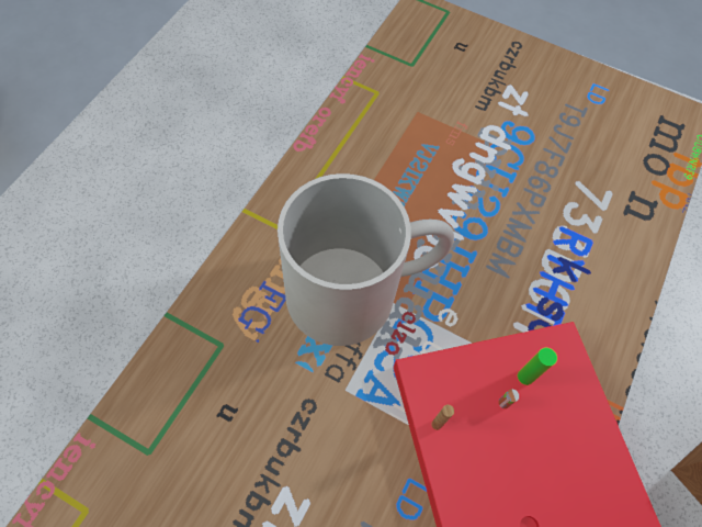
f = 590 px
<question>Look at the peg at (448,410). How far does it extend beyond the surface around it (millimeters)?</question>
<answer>37mm</answer>
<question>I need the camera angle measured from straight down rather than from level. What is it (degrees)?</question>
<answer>27 degrees</answer>
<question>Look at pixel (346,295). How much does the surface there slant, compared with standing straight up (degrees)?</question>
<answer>0 degrees</answer>
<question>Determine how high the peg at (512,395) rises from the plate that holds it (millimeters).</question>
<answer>18mm</answer>
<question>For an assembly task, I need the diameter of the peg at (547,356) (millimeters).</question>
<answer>11mm</answer>
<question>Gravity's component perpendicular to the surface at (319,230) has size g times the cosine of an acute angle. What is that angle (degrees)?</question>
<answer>90 degrees</answer>
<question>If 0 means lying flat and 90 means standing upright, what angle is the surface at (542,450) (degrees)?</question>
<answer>0 degrees</answer>
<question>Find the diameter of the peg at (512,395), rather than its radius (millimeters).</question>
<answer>8mm</answer>
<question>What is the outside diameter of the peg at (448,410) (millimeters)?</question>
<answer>7mm</answer>
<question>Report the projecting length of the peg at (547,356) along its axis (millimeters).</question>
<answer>42mm</answer>
